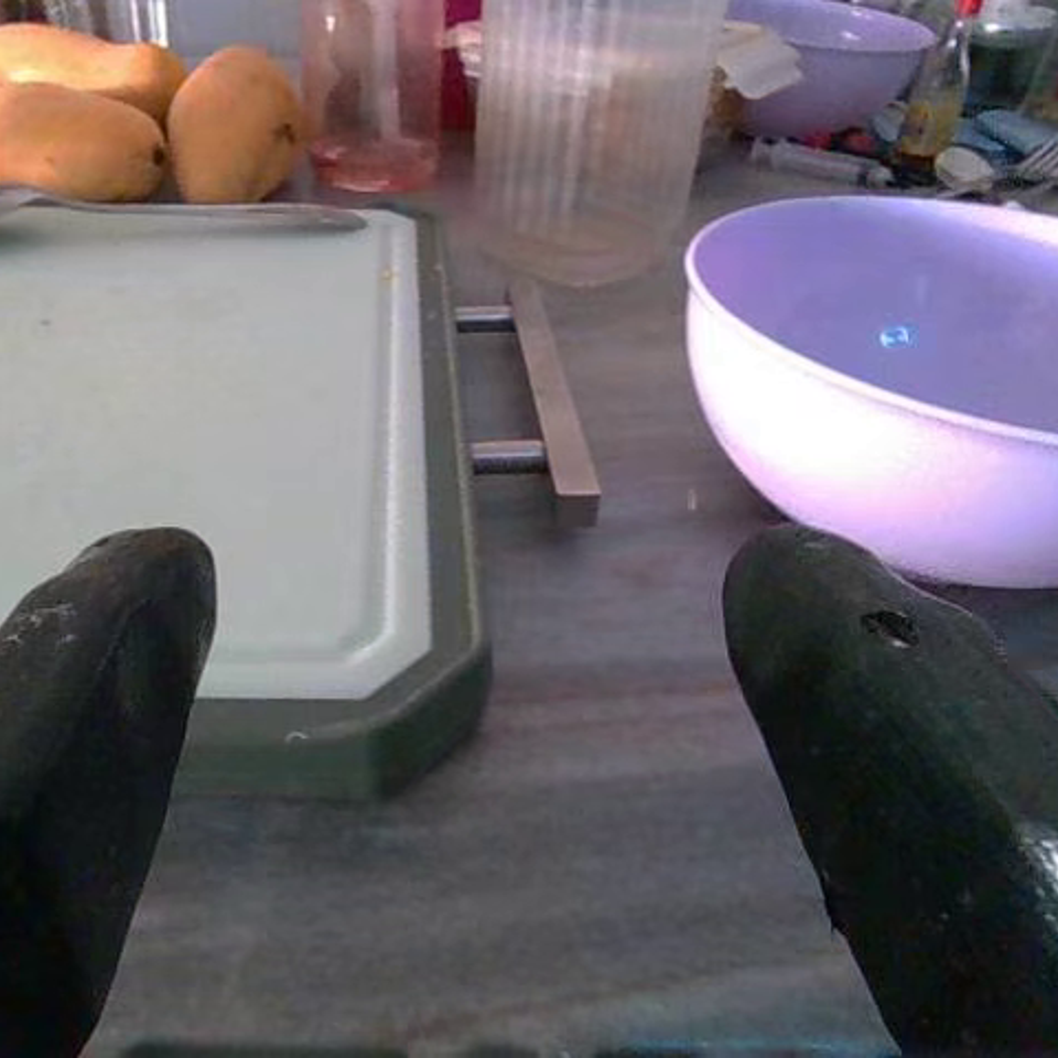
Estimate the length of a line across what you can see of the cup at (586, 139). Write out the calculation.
True size ~ 8.8 cm
Opposite edges: (476, 133), (699, 146)
Apparent size = sqrt((699 - 476)**2 + (146 - 133)**2) = 223 px
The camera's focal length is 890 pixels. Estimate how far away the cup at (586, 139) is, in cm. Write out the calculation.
Distance from the camera = focal length * true size / apparent size = 890 * 8.8 / 223 = 35.1 cm
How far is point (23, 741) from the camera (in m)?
0.060
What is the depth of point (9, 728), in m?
0.061
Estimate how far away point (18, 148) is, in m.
0.376
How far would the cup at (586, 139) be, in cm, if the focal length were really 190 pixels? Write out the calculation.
Distance from the camera = focal length * true size / apparent size = 190 * 8.8 / 223 = 7.5 cm
